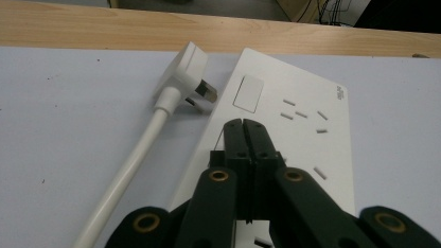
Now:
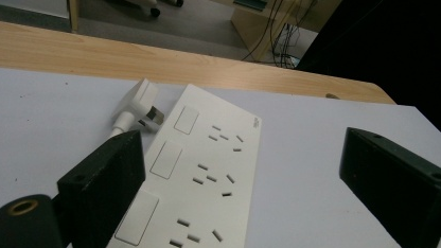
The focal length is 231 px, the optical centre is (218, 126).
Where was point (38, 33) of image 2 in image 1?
[69, 10]
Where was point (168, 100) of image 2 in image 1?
[219, 72]
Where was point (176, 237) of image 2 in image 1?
out of view
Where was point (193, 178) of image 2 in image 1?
hidden
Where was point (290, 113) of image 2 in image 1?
[375, 81]
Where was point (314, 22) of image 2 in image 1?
out of view
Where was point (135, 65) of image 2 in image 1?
[175, 36]
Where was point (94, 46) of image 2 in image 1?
[129, 18]
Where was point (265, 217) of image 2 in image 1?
hidden
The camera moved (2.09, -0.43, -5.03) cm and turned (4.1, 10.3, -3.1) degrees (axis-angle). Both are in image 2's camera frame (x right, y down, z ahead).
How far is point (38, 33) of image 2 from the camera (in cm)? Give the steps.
Match in image 1: (69, 10)
Lens distortion: small
Corrected for the turn = (69, 10) rotated by (-4.1, -10.3, 3.1) degrees = (16, 5)
Parallax in y = 5 - 33 = -28 px
Pixels from centre = 5 - 126 = -121 px
Depth = (focal length × move down - pixels from centre × move ahead) / parallax = (231 × (-0.43) - (-121) × (-5.03)) / (-28) = (-99.33 - 608.63) / (-28) = -707.96 / (-28) = 25.3 cm
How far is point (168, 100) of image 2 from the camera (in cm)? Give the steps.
Match in image 1: (219, 72)
Lens distortion: small
Corrected for the turn = (219, 72) rotated by (-4.1, -10.3, 3.1) degrees = (180, 88)
Parallax in x = 180 - 168 = 12 px
Pixels from centre = 180 - 218 = -38 px
Depth = (focal length × move right - pixels from centre × move ahead) / parallax = (231 × 2.09 - (-38) × (-5.03)) / 12 = (482.79 - 191.14) / 12 = 291.65 / 12 = 24.3 cm
